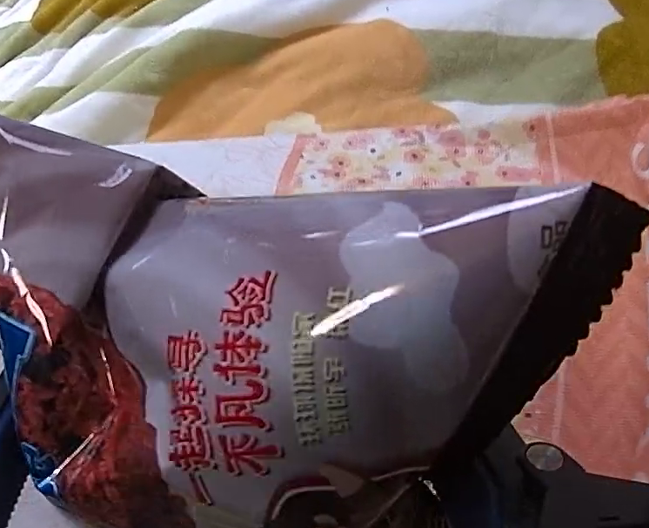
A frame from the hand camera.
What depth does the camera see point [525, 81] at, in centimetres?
Point [525, 81] lies at roughly 41.4 centimetres from the camera.
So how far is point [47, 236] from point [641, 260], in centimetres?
Point [47, 236] and point [641, 260] are 18.3 centimetres apart.
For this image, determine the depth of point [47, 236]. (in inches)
In this image, the depth of point [47, 236] is roughly 3.0 inches.
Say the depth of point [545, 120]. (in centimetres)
Seen from the camera, point [545, 120] lies at a depth of 20.5 centimetres.
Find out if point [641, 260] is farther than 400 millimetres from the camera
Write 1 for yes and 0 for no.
0
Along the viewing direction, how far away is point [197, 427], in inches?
The depth of point [197, 427] is 2.8 inches.
